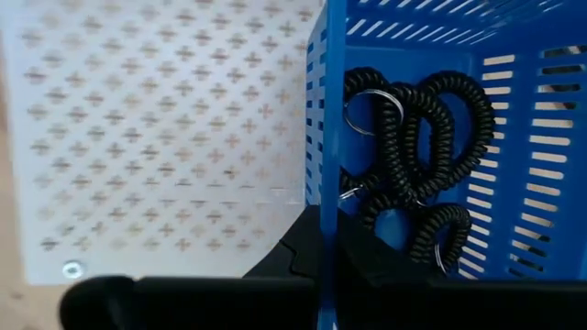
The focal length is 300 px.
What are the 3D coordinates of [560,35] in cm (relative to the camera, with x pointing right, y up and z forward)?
(15.3, 7.6, 17.0)

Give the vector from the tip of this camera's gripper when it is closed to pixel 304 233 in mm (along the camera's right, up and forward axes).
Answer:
(-8, 1, -29)

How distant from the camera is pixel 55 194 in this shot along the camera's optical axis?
27.1cm

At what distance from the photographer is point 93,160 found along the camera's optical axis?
0.884 ft

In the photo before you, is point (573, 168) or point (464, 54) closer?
point (573, 168)

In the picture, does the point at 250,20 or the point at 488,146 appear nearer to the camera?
the point at 488,146

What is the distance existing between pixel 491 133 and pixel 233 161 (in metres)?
0.212

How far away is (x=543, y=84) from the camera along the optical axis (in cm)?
18.5

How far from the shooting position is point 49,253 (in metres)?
0.280

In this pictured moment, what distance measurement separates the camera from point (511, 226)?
0.664 feet

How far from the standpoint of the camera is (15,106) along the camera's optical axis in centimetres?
25.3

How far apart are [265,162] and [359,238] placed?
0.718 feet

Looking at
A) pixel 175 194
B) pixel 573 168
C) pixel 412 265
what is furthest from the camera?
pixel 175 194

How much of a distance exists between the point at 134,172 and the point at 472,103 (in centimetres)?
28.7

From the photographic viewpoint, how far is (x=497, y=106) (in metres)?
0.213

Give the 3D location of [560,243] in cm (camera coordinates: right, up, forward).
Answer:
(15.7, -4.5, 17.4)

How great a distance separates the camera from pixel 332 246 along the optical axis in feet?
0.280

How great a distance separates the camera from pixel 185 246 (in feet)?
0.969

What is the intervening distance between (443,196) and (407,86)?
3.79 inches

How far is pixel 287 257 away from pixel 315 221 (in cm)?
2.4

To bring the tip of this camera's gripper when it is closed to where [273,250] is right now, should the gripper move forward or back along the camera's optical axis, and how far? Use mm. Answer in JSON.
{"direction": "back", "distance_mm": 40}

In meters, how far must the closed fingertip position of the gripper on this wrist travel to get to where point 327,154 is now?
0.031

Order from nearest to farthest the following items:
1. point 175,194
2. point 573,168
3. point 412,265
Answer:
1. point 412,265
2. point 573,168
3. point 175,194

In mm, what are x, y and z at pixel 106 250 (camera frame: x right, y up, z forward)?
(-181, -81, 287)

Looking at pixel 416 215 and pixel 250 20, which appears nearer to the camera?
pixel 416 215

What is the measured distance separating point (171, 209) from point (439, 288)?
0.286 m

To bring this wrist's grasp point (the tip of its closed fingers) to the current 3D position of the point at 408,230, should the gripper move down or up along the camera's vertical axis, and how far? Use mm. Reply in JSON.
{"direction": "down", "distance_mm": 30}
